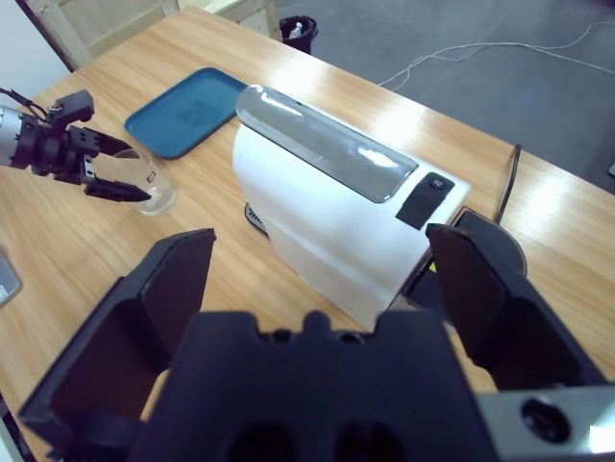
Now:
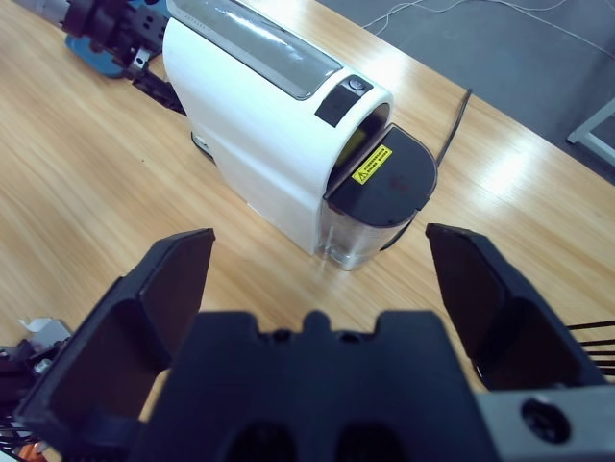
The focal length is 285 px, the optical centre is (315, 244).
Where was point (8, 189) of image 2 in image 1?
[70, 269]
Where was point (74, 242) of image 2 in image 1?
hidden
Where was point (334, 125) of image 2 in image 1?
[419, 228]
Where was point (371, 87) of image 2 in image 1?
[453, 184]
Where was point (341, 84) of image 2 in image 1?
[421, 184]
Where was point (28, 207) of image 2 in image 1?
[89, 287]
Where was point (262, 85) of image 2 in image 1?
[337, 188]
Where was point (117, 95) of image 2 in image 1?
[173, 175]
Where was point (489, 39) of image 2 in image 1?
[512, 81]
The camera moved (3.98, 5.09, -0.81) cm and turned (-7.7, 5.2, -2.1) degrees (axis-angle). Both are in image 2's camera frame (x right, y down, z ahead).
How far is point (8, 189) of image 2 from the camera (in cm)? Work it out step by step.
In image 1: (70, 269)
Lens distortion: too large to triangulate
Depth ≈ 41.2 cm
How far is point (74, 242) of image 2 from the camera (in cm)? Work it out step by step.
In image 1: hidden, so can't triangulate
Depth ≈ 39.1 cm
